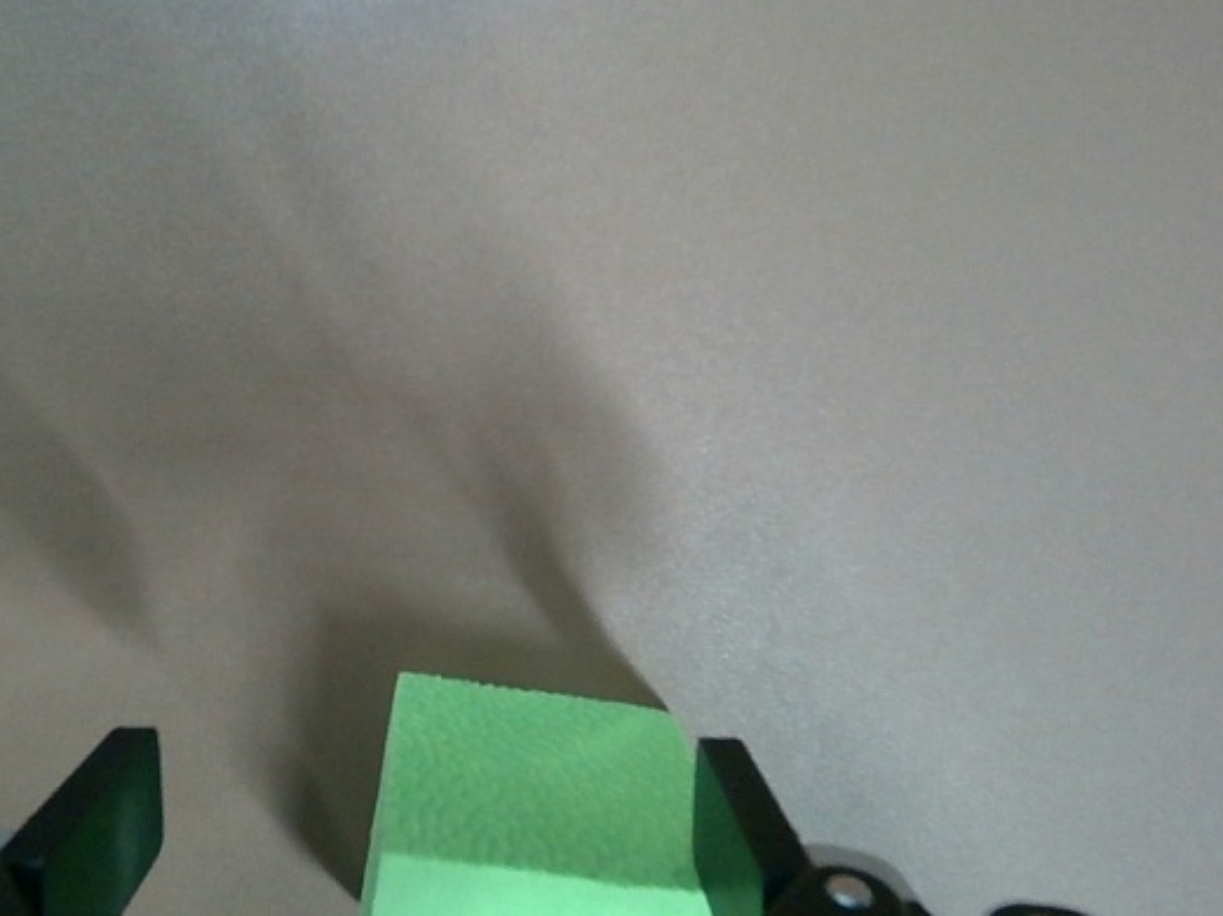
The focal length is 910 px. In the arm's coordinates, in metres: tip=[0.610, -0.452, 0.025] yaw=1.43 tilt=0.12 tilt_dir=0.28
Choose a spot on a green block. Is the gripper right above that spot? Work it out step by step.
Green block: at (526, 830)
Where the gripper would land: (429, 784)
Error right in the picture: about 0.016 m
Error up in the picture: about -0.001 m
Picture right, in the arm's axes = (cos(yaw), sin(yaw)) = (cos(1.43), sin(1.43)) = (0.140, 0.990)
Picture up, in the arm's axes = (-sin(yaw), cos(yaw)) = (-0.990, 0.140)
Move = error right * picture right + error up * picture up = 0.016 * (0.140, 0.990) + (-0.001) * (-0.990, 0.140) = (0.003, 0.016) m
Target = tip + move = (0.610, -0.452) + (0.003, 0.016) = (0.613, -0.436) m
Distance to move = sqrt(0.003^2 + 0.016^2) = 0.016 m
Lined up (within 0.02 m)? 0.016 < 0.02, so yes
